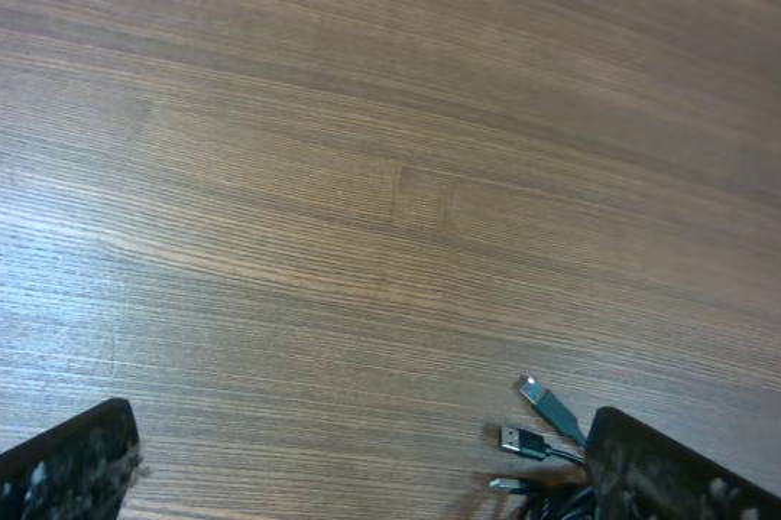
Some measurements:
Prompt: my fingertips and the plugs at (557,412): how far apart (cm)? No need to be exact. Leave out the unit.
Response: 23

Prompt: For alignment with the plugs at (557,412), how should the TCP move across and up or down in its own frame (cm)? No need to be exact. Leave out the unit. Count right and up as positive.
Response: [12, -14]

